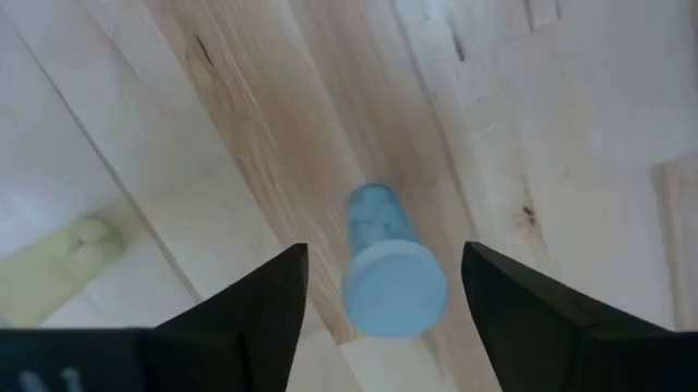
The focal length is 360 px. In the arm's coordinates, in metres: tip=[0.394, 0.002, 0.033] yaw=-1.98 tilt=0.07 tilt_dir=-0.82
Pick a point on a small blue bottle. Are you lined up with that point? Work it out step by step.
Small blue bottle: pixel (384, 258)
Where the gripper would land: (388, 258)
Gap right in the picture ≈ -0.004 m
Gap up in the picture ≈ 0.012 m
Picture right, in the arm's axes = (cos(yaw), sin(yaw)) = (cos(-1.98), sin(-1.98)) = (-0.398, -0.917)
Picture up, in the arm's axes = (-sin(yaw), cos(yaw)) = (0.917, -0.398)
Move = gap right × picture right + gap up × picture up = -0.004 × (-0.398, -0.917) + 0.012 × (0.917, -0.398) = (0.013, -0.001) m
New position = tip + move = (0.394, 0.002) + (0.013, -0.001) = (0.407, 0.001) m
Length of the move = √(0.013² + (-0.001)²) = 0.013 m
Lined up (within 0.02 m)? 0.013 < 0.02, so yes
